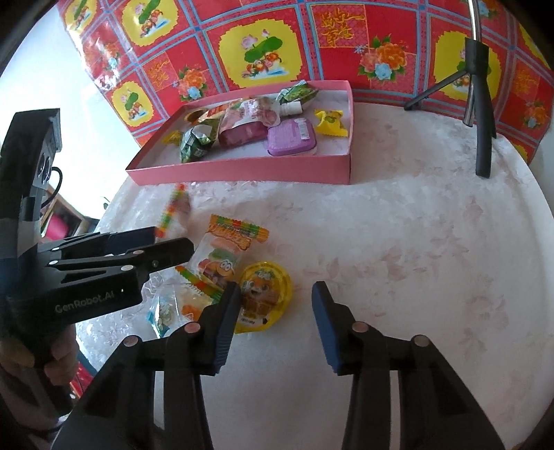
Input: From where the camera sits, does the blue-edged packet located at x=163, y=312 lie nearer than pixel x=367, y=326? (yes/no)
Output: No
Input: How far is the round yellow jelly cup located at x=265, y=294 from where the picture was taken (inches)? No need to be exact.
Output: Around 5in
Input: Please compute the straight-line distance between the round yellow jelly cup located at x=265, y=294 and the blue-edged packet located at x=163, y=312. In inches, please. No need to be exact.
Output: Around 3in
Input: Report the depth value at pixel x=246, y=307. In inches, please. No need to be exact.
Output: Around 4in
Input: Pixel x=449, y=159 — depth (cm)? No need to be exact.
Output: Around 16cm
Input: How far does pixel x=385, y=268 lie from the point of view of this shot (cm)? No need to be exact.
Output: Around 13cm
